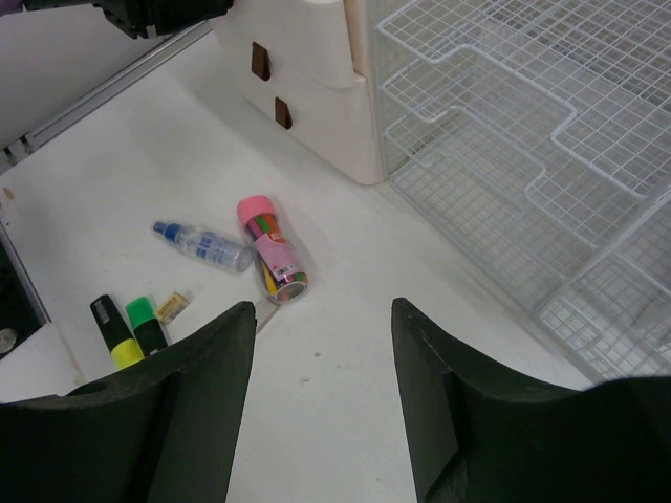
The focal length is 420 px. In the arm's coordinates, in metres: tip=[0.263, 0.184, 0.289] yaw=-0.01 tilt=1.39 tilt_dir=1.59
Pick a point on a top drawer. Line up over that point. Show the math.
Top drawer: pixel (304, 30)
Where the gripper would land: (374, 416)
Offset right in the picture ≈ -0.029 m
Offset up in the picture ≈ 0.267 m
Picture right, in the arm's axes = (cos(yaw), sin(yaw)) = (cos(-0.01), sin(-0.01)) = (1.000, -0.010)
Picture up, in the arm's axes = (-sin(yaw), cos(yaw)) = (0.010, 1.000)
Move = offset right · picture right + offset up · picture up = -0.029 · (1.000, -0.010) + 0.267 · (0.010, 1.000) = (-0.026, 0.267) m
Target = tip + move = (0.263, 0.184) + (-0.026, 0.267) = (0.237, 0.451) m
Length of the move = √((-0.026)² + 0.267²) = 0.268 m
Already lined up (within 0.02 m)? 0.268 ≥ 0.02, so no
